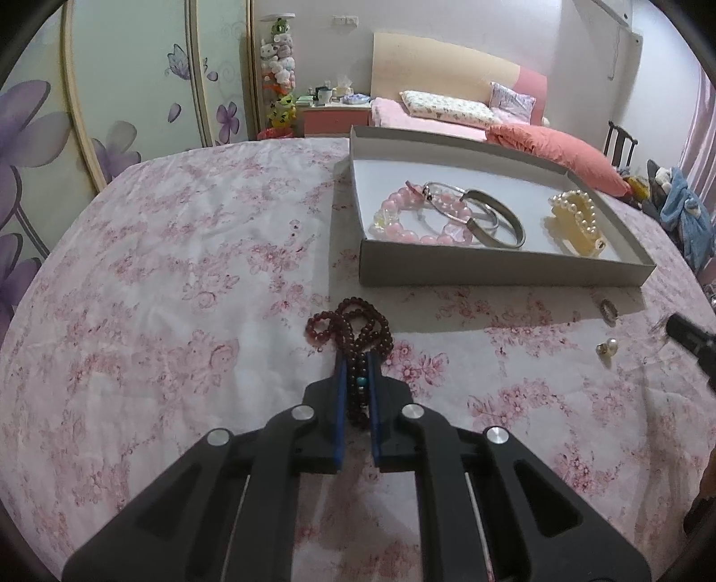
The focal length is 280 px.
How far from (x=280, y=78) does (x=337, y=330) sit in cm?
199.8

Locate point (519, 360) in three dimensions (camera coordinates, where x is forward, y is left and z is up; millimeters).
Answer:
(136, -94, -39)

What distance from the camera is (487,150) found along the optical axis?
28.5cm

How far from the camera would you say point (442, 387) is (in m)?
0.126

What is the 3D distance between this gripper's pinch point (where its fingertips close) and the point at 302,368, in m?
0.026

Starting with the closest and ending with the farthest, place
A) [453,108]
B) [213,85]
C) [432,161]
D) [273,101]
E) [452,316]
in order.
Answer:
[452,316]
[432,161]
[213,85]
[453,108]
[273,101]

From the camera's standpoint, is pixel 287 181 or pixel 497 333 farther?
pixel 287 181

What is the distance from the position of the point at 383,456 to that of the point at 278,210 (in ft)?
0.656

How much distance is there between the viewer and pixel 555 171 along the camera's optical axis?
0.295 metres

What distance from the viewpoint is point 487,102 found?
159.6cm

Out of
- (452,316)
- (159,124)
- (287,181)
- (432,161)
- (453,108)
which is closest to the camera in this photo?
(452,316)

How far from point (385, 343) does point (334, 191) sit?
15.4cm

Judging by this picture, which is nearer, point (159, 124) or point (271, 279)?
point (271, 279)

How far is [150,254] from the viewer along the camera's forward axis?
175 millimetres

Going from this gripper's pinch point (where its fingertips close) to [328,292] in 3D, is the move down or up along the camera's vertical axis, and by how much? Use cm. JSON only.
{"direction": "up", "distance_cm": 3.5}

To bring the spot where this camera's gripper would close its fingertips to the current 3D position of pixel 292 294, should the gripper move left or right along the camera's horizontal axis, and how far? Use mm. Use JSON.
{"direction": "left", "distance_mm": 37}

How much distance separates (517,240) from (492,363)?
0.402 feet

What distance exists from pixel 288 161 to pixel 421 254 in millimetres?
214

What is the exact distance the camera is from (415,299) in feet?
0.525

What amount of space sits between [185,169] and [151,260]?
17.5cm

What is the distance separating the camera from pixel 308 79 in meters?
1.559

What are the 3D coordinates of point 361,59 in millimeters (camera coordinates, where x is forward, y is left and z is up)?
(1464, -34, 1681)

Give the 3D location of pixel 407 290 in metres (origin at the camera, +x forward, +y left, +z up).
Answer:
(0.164, -0.030, 0.001)

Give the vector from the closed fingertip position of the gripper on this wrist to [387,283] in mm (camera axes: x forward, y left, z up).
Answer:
(31, -18, 40)

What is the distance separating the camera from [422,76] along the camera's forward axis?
4.942ft

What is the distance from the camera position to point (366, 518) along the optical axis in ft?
0.279

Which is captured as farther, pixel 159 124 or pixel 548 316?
pixel 159 124
